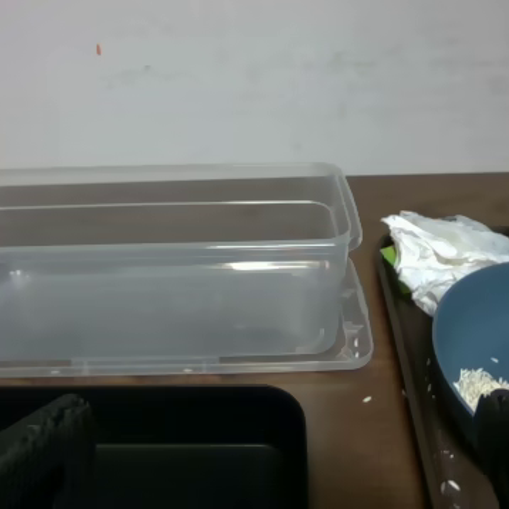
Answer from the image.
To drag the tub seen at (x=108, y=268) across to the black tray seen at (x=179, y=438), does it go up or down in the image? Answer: down
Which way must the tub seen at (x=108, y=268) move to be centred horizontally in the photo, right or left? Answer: right
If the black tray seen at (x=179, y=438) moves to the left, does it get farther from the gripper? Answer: yes
